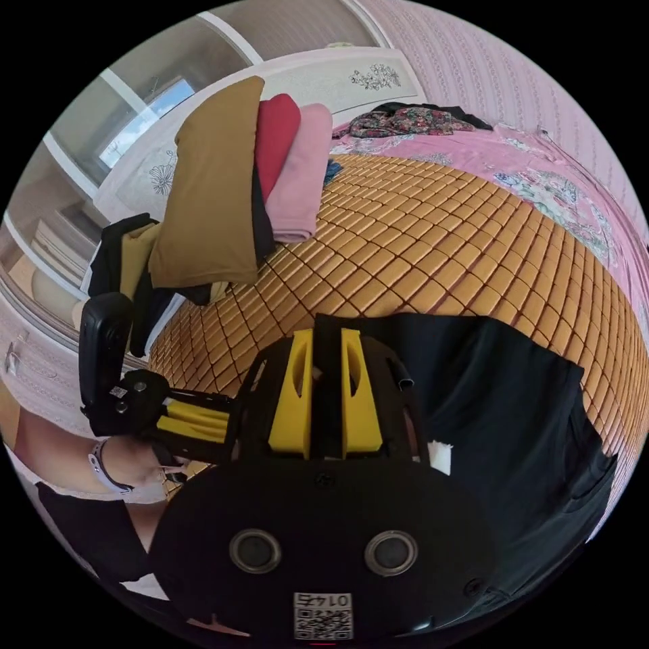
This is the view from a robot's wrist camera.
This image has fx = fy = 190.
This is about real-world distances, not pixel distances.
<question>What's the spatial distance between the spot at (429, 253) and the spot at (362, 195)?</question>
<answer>17.4cm</answer>
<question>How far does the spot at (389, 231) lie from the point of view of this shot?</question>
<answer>21.0cm</answer>
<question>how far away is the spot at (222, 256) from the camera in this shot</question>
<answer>21.4cm</answer>
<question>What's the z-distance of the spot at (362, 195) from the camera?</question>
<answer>26.5cm</answer>
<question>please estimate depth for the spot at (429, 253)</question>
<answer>17.7cm</answer>
